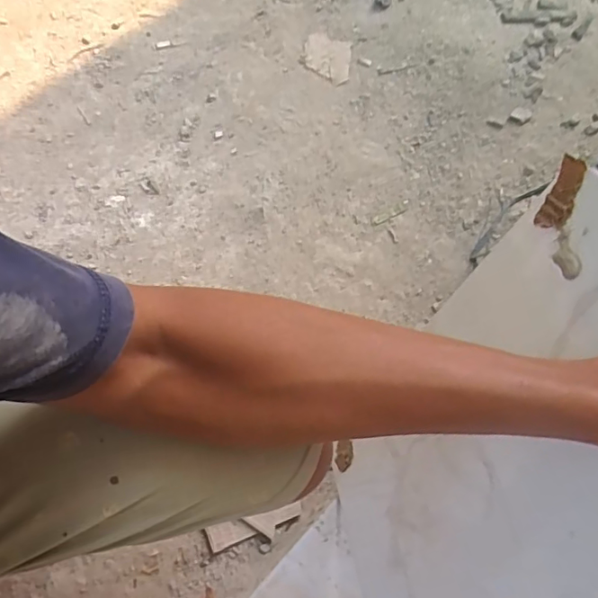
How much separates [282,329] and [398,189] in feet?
2.069

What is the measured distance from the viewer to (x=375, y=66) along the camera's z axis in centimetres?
93.4

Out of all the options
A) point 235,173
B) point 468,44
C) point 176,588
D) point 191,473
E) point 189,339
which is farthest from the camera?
point 468,44

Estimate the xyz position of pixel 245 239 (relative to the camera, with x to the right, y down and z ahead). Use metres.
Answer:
(-0.079, -0.086, 0.766)

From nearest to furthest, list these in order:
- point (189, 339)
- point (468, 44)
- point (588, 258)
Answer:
point (189, 339) < point (588, 258) < point (468, 44)

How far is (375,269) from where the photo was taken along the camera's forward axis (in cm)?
77.5

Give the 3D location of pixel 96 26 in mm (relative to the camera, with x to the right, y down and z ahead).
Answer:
(-358, -480, 920)

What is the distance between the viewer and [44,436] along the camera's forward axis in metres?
0.304

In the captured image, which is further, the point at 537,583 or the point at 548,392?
the point at 537,583

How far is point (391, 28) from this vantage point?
978mm

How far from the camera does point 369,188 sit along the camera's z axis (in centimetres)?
84.3

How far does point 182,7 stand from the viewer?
95.2 cm

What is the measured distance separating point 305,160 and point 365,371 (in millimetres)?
632

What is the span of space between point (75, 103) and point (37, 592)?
0.703 metres

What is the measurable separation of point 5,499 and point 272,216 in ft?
1.836

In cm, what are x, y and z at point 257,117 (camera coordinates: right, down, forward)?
(-6.9, -29.5, 86.3)

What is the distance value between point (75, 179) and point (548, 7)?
0.914 metres

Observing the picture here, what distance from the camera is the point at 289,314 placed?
0.887ft

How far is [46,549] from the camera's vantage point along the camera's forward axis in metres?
0.321

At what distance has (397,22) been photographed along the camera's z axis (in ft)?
3.237

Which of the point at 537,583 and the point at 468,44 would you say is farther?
the point at 468,44

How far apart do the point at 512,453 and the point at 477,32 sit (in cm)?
84.5
